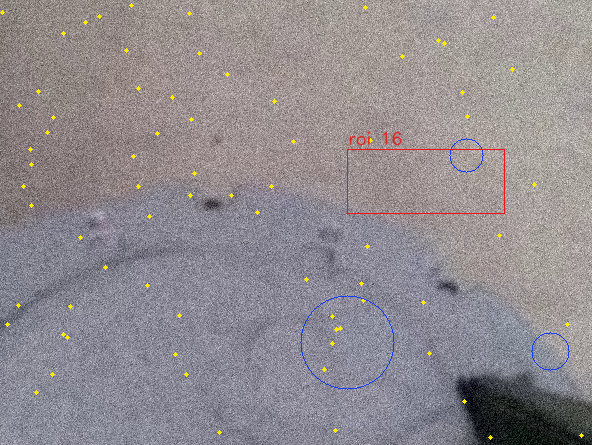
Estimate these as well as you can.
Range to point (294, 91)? That's 20.6 centimeters.
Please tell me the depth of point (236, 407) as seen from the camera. 9.5 centimeters or so.
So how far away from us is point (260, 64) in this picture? Its depth is about 21.0 centimeters.
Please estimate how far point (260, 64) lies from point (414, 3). 3.9 centimeters
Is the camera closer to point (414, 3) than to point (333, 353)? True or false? false
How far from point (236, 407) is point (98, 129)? Estimated: 11.6 centimeters.
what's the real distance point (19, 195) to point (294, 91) Just about 6.5 centimeters.
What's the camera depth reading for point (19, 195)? It's roughly 18.4 centimeters from the lens.
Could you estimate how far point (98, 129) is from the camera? Depth: 19.7 centimeters.
